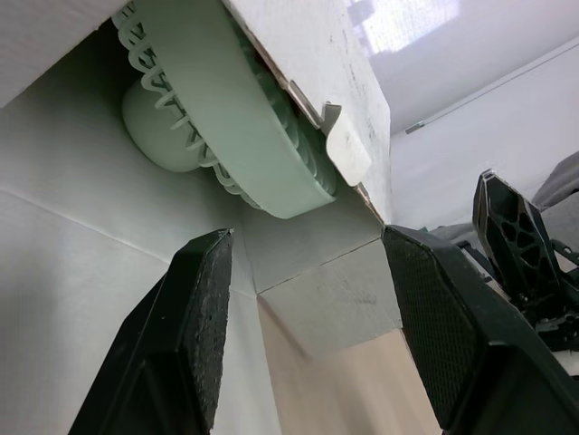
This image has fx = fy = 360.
Find a pale green fan. Give the pixel, then the depth in cm.
(226, 136), 12.1 centimeters
How far off is the surface at (185, 272) from whoever took this picture? Reply in plain English.
Looks like 7.5 centimeters.
